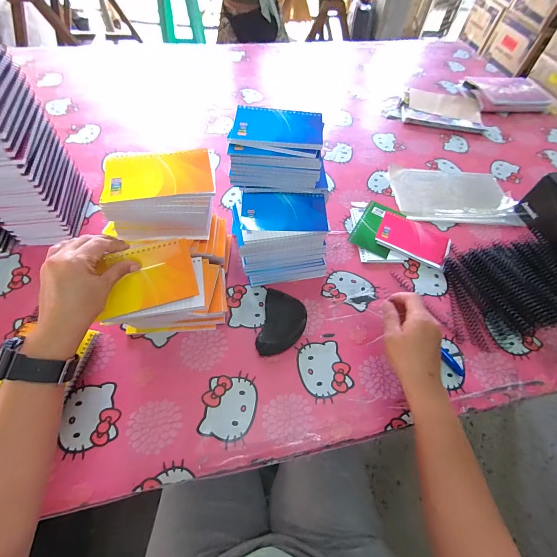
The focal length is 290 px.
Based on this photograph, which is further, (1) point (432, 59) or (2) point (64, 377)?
(1) point (432, 59)

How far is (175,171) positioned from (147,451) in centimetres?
35.4

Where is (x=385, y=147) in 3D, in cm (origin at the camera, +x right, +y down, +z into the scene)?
(26.6, -32.7, 71.7)

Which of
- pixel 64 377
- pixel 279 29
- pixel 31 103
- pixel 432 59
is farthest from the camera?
pixel 279 29

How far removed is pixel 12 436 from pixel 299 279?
15.37 inches

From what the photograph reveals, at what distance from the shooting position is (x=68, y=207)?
498 mm

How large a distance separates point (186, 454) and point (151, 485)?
0.158 ft

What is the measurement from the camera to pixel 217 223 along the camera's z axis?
0.47 metres

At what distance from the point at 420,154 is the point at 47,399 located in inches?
32.97

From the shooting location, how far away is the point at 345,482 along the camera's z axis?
43.8 centimetres

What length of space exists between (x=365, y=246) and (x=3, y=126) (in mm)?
555

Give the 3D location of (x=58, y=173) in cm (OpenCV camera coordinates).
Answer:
(-36.7, -17.6, 48.1)

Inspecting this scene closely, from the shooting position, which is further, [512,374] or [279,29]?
[279,29]

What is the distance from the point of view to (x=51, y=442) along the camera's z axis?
11.04 inches

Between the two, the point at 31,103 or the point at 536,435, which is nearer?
the point at 31,103

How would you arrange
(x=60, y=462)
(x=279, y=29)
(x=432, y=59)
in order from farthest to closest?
(x=279, y=29) → (x=432, y=59) → (x=60, y=462)

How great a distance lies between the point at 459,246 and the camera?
543 millimetres

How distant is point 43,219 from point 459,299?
700mm

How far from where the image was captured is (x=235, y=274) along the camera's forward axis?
1.655 feet

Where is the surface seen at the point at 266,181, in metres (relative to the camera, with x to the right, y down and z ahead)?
(-0.019, -0.149, 0.444)

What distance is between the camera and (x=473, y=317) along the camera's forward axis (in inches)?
18.58

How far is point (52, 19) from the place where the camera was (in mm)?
1654

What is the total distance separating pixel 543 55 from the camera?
5.512 ft
